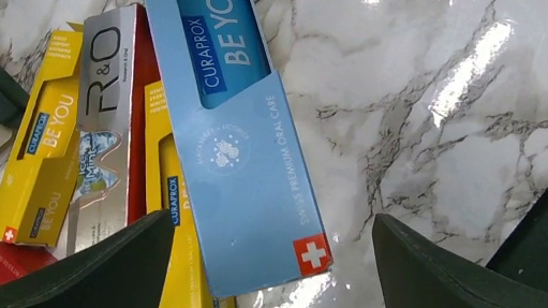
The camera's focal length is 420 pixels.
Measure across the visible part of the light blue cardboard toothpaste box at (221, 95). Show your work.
Real span: about 3.6 cm
Endpoints: (169, 109), (280, 81)
Span in the image = sqrt((280 - 169)^2 + (109 - 81)^2) = 114 px
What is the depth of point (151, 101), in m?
0.27
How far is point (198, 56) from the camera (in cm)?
13.6
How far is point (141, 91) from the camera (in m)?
0.27
